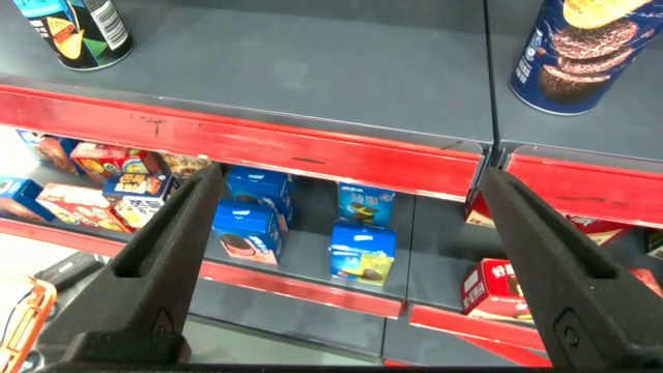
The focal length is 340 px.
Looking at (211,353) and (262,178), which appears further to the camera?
(211,353)

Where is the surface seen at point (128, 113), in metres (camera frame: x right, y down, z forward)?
(-0.168, -0.060, 0.281)

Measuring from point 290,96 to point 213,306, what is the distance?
828mm

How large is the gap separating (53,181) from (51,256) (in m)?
0.600

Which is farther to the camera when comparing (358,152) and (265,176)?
(265,176)

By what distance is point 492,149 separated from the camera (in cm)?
24.5

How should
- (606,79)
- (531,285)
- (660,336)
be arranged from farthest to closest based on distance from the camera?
(606,79)
(531,285)
(660,336)

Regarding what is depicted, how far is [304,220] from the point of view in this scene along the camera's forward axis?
26.27 inches

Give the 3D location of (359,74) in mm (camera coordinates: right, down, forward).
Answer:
(26, -94, 287)

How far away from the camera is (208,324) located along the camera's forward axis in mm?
958

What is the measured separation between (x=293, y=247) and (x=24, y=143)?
0.613 m

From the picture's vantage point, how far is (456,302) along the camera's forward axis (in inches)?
22.23

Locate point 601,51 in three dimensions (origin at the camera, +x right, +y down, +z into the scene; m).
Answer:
(0.171, -0.085, 0.211)

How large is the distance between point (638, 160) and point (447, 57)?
158mm

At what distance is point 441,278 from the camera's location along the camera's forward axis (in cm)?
58.8

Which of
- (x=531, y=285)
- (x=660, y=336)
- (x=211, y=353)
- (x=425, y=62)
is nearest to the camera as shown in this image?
(x=660, y=336)

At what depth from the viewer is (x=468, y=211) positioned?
2.099 ft

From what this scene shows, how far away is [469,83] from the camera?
0.900ft

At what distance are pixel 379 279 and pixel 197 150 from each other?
0.387m

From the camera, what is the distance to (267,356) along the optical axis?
91.4 cm

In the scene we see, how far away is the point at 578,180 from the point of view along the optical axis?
0.239 m

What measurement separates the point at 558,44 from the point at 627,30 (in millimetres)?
33
